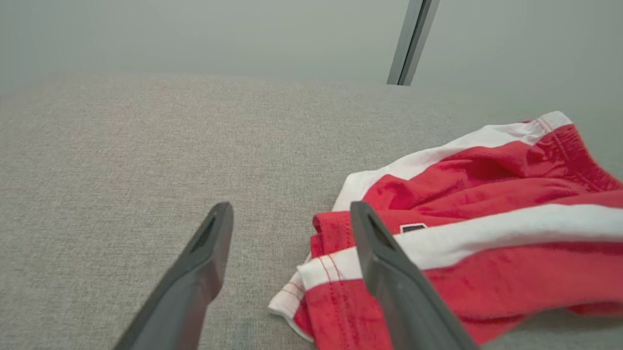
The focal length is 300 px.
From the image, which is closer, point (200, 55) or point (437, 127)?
point (437, 127)

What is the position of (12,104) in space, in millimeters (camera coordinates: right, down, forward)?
(-325, -77, 296)

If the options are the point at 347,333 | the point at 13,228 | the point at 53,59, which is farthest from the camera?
the point at 53,59

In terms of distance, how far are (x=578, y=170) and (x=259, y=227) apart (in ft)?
0.820

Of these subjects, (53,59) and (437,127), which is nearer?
(437,127)

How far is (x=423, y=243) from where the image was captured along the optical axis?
0.138 meters

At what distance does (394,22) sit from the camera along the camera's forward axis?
662mm

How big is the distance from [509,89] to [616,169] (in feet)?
1.836

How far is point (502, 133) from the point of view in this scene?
0.812 ft

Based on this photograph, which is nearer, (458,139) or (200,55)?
(458,139)

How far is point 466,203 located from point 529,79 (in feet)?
2.547

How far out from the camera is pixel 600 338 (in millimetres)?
161

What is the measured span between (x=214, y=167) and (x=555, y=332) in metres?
0.242

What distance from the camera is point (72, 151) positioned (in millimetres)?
231

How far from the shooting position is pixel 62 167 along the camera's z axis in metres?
0.215

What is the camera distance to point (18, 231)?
16.8 centimetres

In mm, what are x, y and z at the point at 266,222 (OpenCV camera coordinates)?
(-30, 32, 192)

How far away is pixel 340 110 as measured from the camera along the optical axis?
33.0 centimetres

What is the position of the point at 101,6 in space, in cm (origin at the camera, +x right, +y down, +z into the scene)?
(-42.9, -34.6, 58.2)

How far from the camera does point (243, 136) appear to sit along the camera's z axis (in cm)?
26.8

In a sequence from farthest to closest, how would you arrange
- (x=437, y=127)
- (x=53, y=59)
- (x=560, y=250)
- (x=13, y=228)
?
(x=53, y=59), (x=437, y=127), (x=13, y=228), (x=560, y=250)

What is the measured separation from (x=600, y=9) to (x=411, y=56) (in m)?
0.423

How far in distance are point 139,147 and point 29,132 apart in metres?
0.117
